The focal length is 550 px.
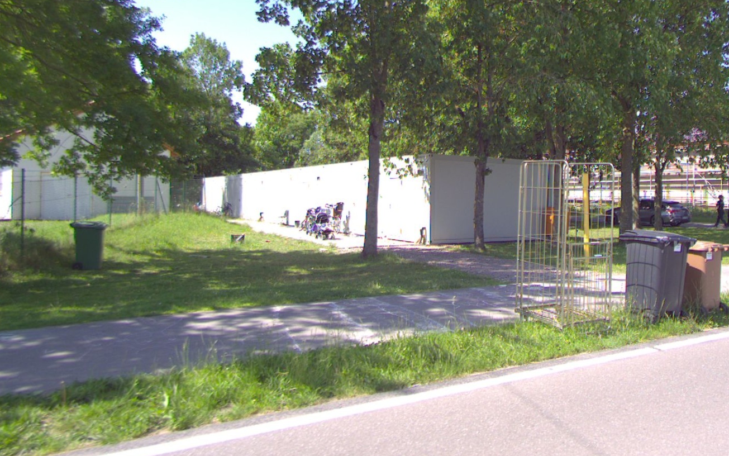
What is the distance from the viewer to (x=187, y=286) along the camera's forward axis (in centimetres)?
894

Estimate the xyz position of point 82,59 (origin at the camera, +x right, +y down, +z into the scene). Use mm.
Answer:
(-6159, -3596, 12720)

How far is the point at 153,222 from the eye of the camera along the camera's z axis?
2078 centimetres

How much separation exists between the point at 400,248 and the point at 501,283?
6.33m

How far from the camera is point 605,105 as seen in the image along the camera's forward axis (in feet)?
43.5

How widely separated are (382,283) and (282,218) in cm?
2280

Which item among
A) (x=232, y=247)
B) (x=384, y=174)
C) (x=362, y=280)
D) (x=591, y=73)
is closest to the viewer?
(x=362, y=280)

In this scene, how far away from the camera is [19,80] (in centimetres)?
969

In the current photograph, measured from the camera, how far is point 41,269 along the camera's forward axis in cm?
1229

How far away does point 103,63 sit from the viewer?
10995mm

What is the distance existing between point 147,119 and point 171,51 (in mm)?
3370

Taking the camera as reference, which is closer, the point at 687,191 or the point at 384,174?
the point at 384,174

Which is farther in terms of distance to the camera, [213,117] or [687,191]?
[213,117]

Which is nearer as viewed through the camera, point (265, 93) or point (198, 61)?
point (265, 93)

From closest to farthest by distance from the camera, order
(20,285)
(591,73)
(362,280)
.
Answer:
1. (362,280)
2. (20,285)
3. (591,73)

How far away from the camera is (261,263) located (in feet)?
42.4

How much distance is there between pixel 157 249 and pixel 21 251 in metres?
3.96

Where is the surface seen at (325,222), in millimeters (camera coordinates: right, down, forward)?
(-1357, -215, 20461)

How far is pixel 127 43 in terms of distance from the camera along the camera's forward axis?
556 inches

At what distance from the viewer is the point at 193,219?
944 inches

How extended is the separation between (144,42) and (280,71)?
328 centimetres

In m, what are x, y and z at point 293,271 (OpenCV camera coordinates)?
(-1.40, 0.83, 11.46)

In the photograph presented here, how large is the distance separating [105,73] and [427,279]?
7840 millimetres
